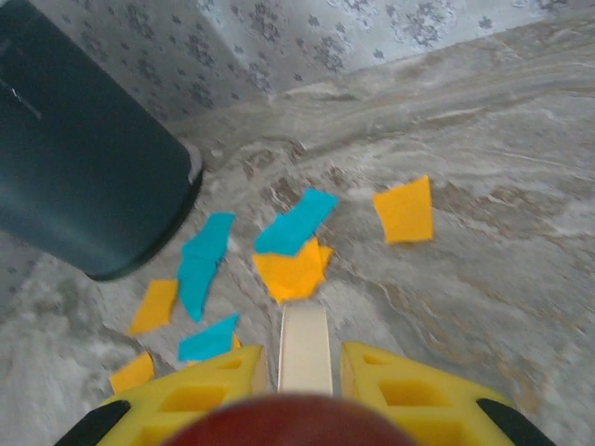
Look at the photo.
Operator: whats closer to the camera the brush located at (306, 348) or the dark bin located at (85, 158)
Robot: The nearer one is the brush.
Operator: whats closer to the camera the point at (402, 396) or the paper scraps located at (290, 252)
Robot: The nearer one is the point at (402, 396).
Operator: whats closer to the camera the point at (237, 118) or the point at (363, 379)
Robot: The nearer one is the point at (363, 379).
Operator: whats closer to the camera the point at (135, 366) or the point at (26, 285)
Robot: The nearer one is the point at (135, 366).
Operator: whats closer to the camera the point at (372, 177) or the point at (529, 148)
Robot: The nearer one is the point at (529, 148).
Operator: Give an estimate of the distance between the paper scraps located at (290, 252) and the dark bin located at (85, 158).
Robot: It's about 0.238m.
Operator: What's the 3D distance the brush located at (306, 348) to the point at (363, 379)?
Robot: Approximately 0.023m.
